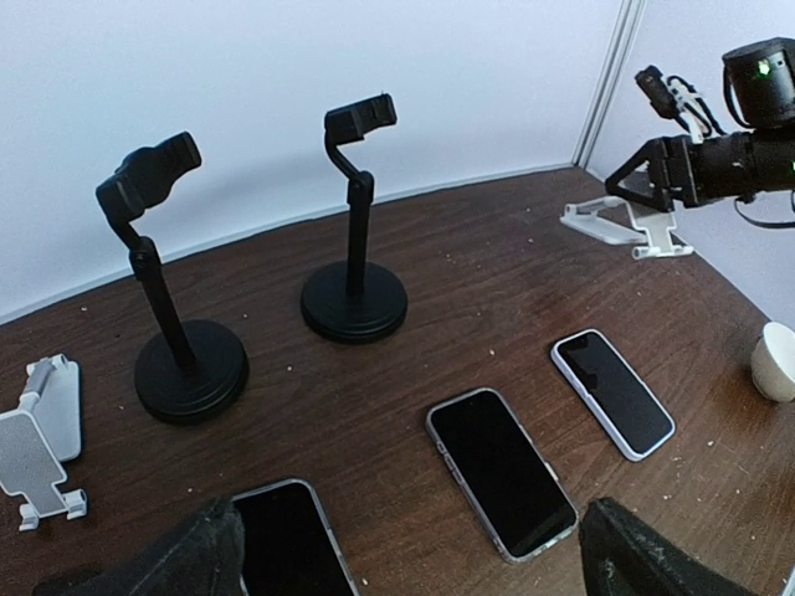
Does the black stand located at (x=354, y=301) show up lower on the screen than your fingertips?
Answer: No.
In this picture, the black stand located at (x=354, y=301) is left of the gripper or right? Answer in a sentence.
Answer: Compared with the jaws, the black stand located at (x=354, y=301) is off to the left.
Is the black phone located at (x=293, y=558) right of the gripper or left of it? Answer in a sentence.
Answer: Relative to the end effector, the black phone located at (x=293, y=558) falls on the left.
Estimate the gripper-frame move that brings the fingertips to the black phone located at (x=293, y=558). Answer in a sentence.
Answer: The TCP reaches the black phone located at (x=293, y=558) after a tool-frame translation of 8.3 cm left, 17.5 cm down and 9.3 cm forward.
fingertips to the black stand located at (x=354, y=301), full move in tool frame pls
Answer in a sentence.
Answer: The TCP reaches the black stand located at (x=354, y=301) after a tool-frame translation of 5.9 cm left, 7.9 cm down and 32.5 cm forward.
